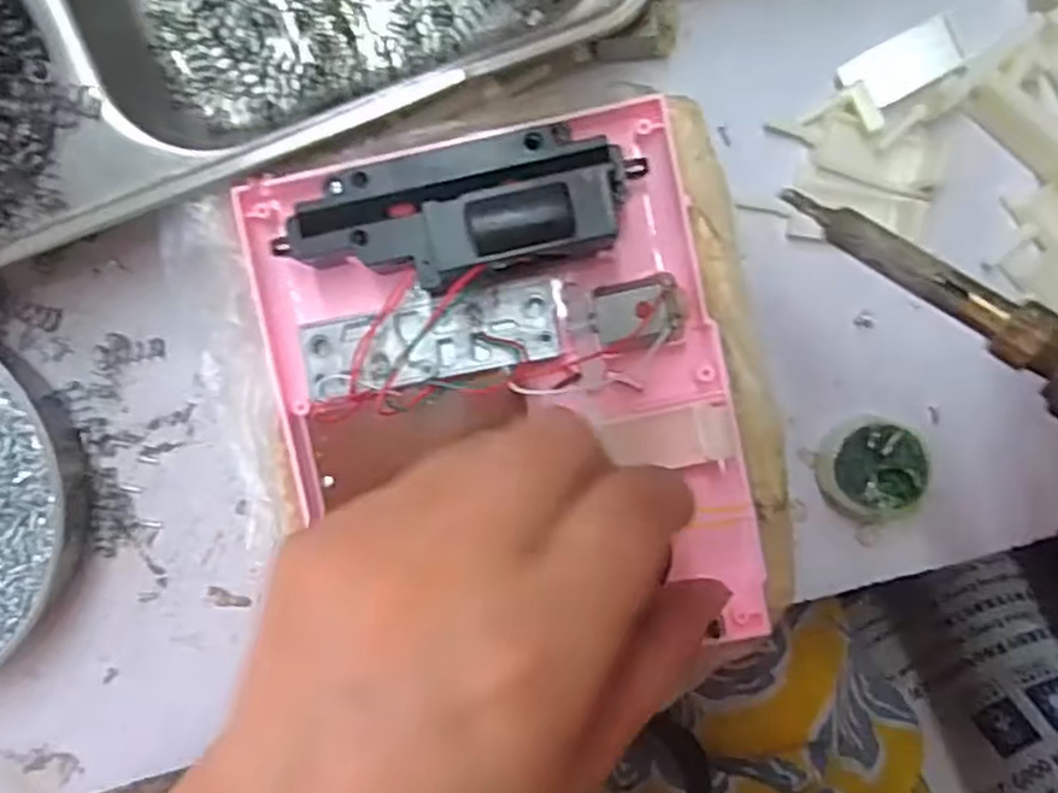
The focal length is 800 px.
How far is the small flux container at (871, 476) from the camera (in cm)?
26.9
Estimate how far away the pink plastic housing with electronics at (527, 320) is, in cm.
23.1
